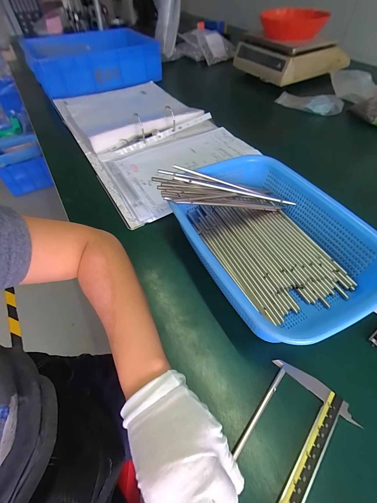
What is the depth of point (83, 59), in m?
0.704
